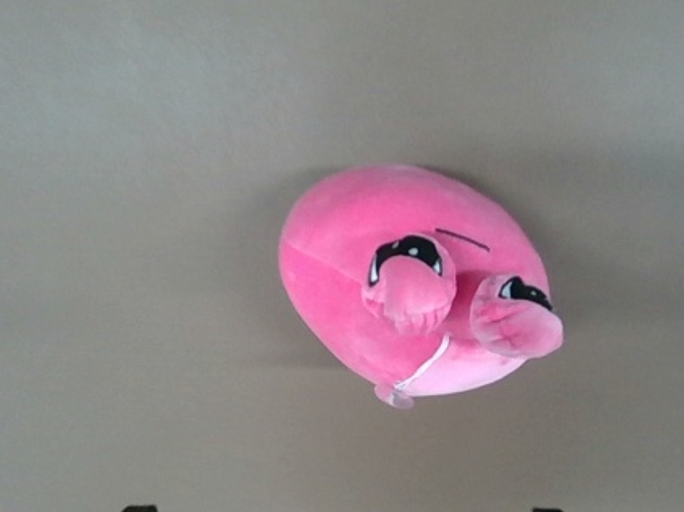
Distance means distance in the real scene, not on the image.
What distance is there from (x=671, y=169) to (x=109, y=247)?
44.8cm

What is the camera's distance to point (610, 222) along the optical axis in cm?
49.2

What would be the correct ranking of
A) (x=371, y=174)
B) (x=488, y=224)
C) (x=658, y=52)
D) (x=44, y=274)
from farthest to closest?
(x=44, y=274), (x=658, y=52), (x=371, y=174), (x=488, y=224)

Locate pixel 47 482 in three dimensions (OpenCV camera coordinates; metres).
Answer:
(-0.263, 0.202, 0.561)

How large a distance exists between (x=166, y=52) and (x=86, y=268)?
180mm

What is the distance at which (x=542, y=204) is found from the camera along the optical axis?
1.614ft

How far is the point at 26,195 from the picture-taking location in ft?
1.667

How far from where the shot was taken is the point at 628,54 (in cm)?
46.6

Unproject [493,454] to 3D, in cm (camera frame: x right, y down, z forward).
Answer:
(13.4, 17.6, 53.8)

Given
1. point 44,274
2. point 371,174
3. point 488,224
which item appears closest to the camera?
point 488,224

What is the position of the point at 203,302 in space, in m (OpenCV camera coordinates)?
(-0.112, 0.038, 0.520)

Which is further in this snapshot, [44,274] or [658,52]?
[44,274]

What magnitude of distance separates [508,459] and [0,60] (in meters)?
0.514

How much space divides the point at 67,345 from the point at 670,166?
20.07 inches

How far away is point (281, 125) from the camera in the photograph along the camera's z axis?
488 mm

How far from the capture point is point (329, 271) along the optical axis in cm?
38.8

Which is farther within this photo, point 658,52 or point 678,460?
point 678,460

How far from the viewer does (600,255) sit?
0.498 m

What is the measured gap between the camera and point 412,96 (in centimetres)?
48.0

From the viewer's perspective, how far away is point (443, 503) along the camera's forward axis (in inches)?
21.65

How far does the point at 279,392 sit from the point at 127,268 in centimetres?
16.1

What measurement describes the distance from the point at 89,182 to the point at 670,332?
1.595ft

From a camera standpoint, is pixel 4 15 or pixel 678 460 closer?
pixel 4 15
